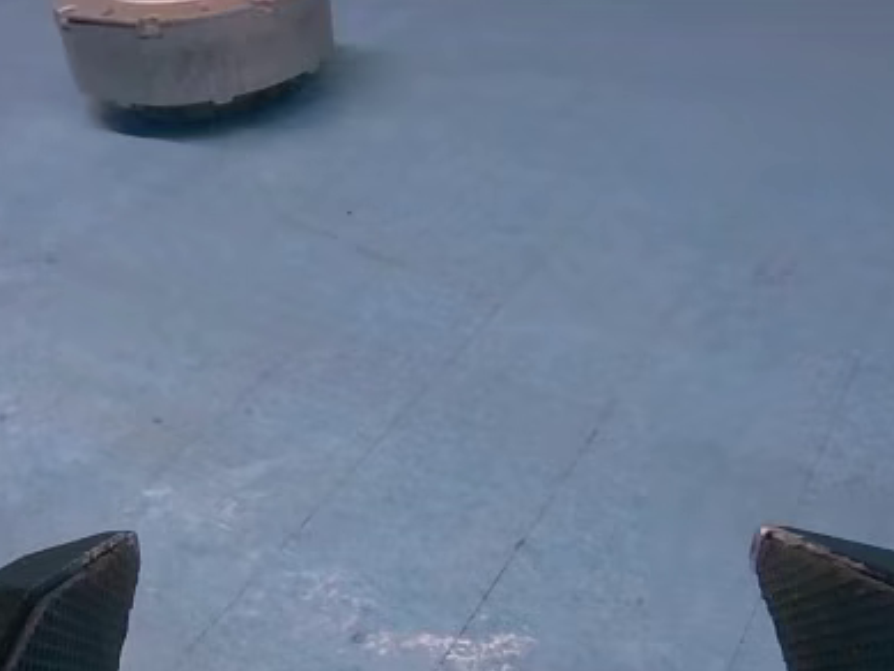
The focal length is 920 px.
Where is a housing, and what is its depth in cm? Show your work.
Pixel: (196, 24)
Endpoints: (63, 45), (329, 7)
Apparent span = √((329 − 63)² + (45 − 7)²) = 269 px
Real span ≈ 9.3 cm
Depth = focal length × real span / apparent span = 920 × 9.3 / 269 = 31.8 cm
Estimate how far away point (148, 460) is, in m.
0.200
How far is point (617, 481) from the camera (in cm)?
17.8
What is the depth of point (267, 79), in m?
0.316
